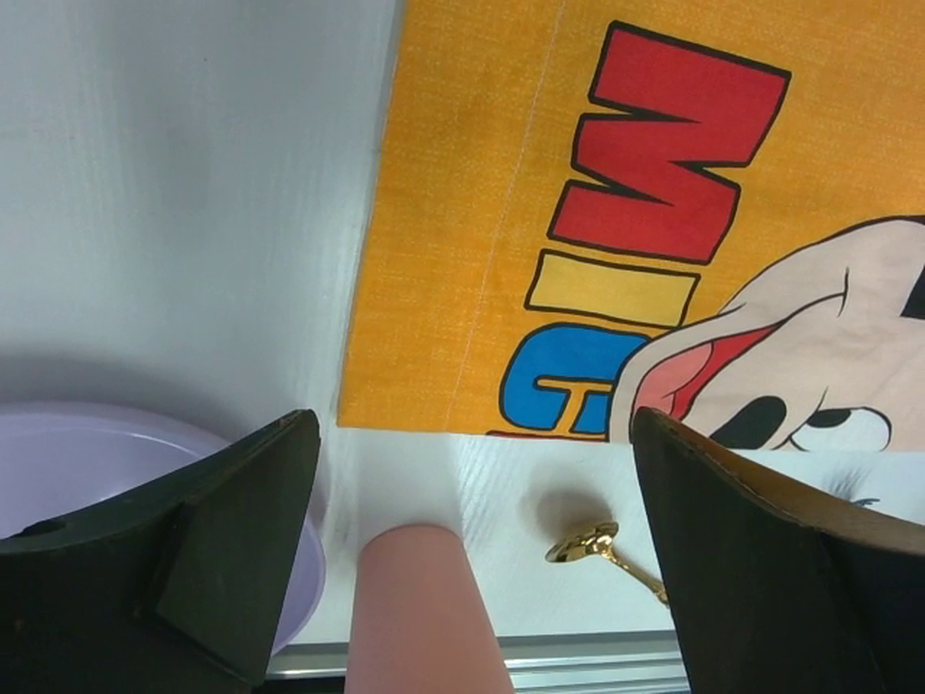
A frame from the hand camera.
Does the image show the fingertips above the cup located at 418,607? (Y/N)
Y
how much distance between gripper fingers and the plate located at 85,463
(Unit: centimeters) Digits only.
19.0
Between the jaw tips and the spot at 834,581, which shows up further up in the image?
the jaw tips
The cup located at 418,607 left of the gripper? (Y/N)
Y
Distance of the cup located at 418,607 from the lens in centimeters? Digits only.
25.2
